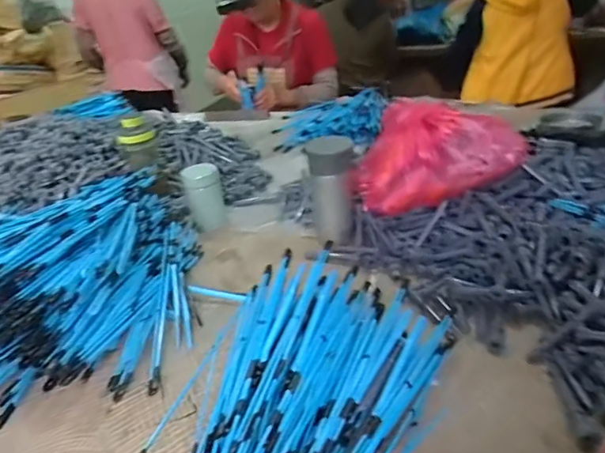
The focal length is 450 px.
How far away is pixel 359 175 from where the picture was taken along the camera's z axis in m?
0.772

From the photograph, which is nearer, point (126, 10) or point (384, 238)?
point (384, 238)

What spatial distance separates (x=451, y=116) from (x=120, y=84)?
200.3cm

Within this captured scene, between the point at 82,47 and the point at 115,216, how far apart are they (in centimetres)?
203.4

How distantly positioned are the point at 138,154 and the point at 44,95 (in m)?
1.473

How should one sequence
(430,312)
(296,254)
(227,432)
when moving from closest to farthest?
(227,432) < (430,312) < (296,254)

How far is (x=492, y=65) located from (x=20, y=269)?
1919mm

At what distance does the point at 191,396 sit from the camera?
494 millimetres

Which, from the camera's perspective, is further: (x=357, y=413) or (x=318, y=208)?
(x=318, y=208)

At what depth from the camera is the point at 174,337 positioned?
1.880 feet

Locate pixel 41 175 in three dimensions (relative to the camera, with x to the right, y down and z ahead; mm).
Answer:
(-516, -102, 883)

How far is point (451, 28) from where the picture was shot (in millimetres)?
2209

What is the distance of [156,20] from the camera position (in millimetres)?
2129

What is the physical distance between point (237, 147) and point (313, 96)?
25.50 inches

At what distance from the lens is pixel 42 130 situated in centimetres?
97.3

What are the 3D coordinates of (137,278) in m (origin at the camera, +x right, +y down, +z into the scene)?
(-0.235, 0.074, 0.635)

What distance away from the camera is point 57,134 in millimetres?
937

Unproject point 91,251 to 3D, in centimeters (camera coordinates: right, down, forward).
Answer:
(-28.3, 3.3, 59.9)

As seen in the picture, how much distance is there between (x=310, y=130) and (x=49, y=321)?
78.3 cm

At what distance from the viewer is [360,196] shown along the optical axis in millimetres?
760

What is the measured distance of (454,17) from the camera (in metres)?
2.158

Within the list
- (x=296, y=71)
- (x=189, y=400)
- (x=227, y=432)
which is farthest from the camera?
(x=296, y=71)

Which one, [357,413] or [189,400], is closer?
[357,413]
